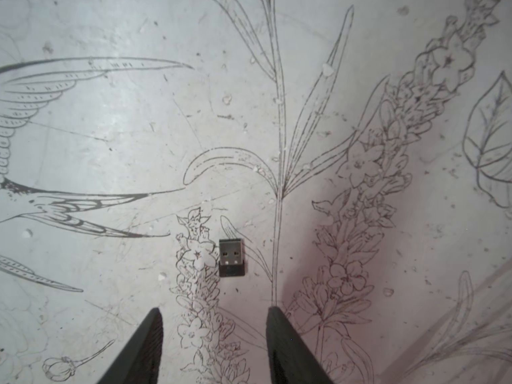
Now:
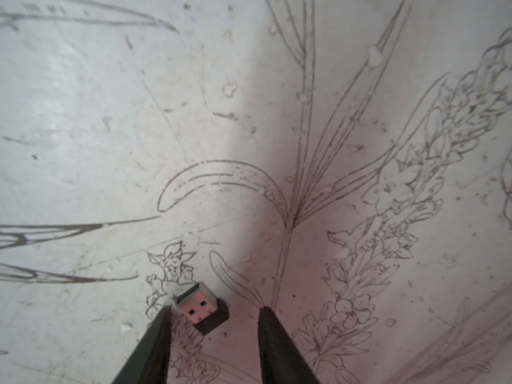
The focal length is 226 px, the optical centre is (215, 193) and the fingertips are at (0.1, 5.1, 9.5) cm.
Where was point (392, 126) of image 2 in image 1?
[350, 116]
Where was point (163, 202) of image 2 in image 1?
[187, 178]
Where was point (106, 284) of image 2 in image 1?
[149, 240]
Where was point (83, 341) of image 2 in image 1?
[132, 286]
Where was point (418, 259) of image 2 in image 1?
[401, 228]
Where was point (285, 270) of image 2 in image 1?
[280, 233]
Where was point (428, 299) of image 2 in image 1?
[422, 270]
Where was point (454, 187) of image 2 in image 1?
[420, 163]
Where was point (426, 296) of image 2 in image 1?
[419, 266]
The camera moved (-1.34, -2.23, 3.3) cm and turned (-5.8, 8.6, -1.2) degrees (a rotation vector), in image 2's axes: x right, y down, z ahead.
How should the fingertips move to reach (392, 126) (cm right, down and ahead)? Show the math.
Same point in image 1: (350, 116)
Lens distortion: small
Without the rotation = (350, 116) rotated by (5.8, -8.6, 1.2) degrees = (313, 99)
Parallax in x = 313 - 392 = -79 px
Pixels from centre = 313 - 215 = 98 px
Depth = (focal length × move right - pixels from centre × move ahead) / parallax = (226 × (-1.34) - 98 × 3.3) / (-79) = (-302.84 - 323.4) / (-79) = -626.24 / (-79) = 7.9 cm
Right of the camera = (x - centre x) × depth / focal length = (392 - 215) × 7.9 / 226 = 6.2 cm
Down from the camera = (y - centre y) × depth / focal length = (126 - 193) × 7.9 / 226 = -2.3 cm
Offset = (right, down, depth) - fingertips = (6.2, -2.3, 7.9) - (0.1, 5.1, 9.5) = (6.1, -7.4, -1.6) cm
If I closed now, would that point be between the fingertips? no
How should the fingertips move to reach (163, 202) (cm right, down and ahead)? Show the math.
Same point in image 1: (187, 178)
Lens distortion: small
Without the rotation = (187, 178) rotated by (5.8, -8.6, 1.2) degrees = (152, 153)
Parallax in y = 153 - 202 = -49 px
Pixels from centre = 153 - 193 = -40 px
Depth = (focal length × move down - pixels from centre × move ahead) / parallax = (226 × (-2.23) - (-40) × 3.3) / (-49) = (-503.98 - (-132)) / (-49) = -371.98 / (-49) = 7.6 cm
Right of the camera = (x - centre x) × depth / focal length = (163 - 215) × 7.6 / 226 = -1.7 cm
Down from the camera = (y - centre y) × depth / focal length = (202 - 193) × 7.6 / 226 = 0.3 cm
Offset = (right, down, depth) - fingertips = (-1.7, 0.3, 7.6) - (0.1, 5.1, 9.5) = (-1.8, -4.8, -1.9) cm
If I closed now, would that point be between the fingertips? no
